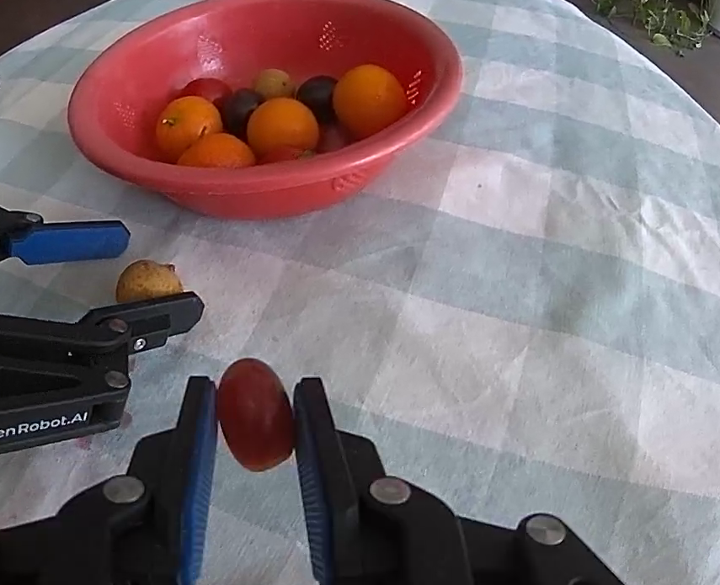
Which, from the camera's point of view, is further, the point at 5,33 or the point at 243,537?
the point at 5,33

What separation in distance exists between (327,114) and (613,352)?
0.19 meters

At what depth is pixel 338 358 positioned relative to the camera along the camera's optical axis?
0.650 feet

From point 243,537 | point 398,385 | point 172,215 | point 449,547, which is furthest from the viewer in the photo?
point 172,215

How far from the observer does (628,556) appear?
0.15m

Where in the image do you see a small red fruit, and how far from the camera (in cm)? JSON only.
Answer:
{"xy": [258, 416], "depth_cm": 11.2}

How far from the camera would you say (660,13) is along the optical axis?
1.32 metres

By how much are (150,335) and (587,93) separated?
1.011 feet

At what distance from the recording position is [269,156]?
0.23m

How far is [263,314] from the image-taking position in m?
0.21

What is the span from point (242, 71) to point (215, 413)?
0.26m

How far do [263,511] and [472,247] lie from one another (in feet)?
0.47

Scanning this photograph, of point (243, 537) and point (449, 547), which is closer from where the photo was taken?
point (449, 547)

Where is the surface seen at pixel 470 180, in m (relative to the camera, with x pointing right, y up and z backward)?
(0.058, 0.056, -0.257)

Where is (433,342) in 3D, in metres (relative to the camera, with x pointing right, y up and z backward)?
(0.029, -0.019, -0.202)

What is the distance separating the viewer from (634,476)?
165 mm

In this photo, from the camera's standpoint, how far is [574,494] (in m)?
0.16

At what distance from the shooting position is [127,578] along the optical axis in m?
0.06
